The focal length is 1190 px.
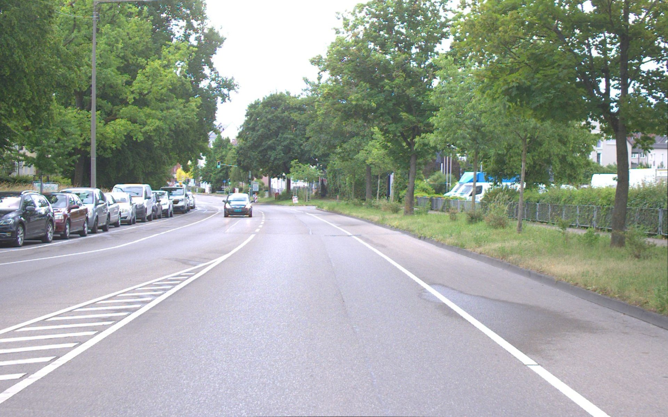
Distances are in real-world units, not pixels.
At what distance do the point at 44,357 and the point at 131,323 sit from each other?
2.85m

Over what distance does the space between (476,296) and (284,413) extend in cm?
941

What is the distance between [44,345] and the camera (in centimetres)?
1186

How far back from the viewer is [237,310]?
15.3 m

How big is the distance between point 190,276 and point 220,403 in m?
11.9

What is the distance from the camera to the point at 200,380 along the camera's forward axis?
31.9ft

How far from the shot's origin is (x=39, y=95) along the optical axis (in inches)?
1642

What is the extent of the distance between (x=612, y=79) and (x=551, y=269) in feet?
22.5

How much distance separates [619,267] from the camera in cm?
1993

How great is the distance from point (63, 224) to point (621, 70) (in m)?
16.6

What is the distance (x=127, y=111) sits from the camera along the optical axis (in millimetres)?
78573

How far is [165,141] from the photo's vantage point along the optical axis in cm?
7629

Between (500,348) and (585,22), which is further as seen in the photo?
(585,22)

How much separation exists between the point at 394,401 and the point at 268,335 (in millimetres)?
4154

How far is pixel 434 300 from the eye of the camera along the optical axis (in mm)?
17096

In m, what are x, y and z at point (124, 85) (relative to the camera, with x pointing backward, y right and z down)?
(-77.54, -13.50, -7.68)

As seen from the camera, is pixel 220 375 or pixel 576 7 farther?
pixel 576 7

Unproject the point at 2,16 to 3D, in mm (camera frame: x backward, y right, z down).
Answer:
(-42642, -11775, -6696)

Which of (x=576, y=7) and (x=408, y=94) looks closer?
(x=576, y=7)

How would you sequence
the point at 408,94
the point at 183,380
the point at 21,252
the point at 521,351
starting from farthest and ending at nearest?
the point at 408,94 > the point at 21,252 > the point at 521,351 > the point at 183,380

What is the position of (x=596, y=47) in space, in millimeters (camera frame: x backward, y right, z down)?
(-25738, 5711, -3365)

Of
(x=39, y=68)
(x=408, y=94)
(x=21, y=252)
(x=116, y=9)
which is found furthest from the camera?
(x=116, y=9)

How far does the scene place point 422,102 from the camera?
55.9m
